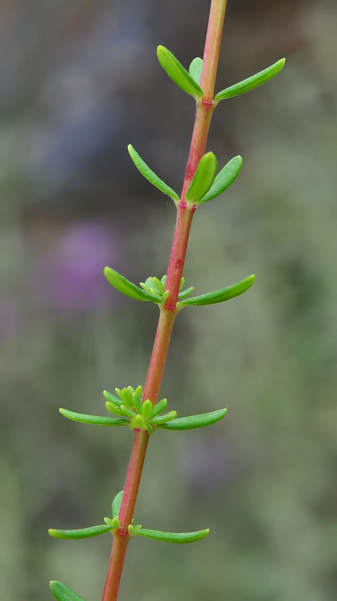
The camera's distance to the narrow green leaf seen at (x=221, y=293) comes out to 8.1 centimetres.
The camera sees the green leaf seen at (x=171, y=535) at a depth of 8.2 centimetres.
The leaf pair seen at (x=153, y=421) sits 8.0 centimetres from the camera.
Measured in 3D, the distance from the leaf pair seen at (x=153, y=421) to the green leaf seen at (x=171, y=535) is 1.2 centimetres.
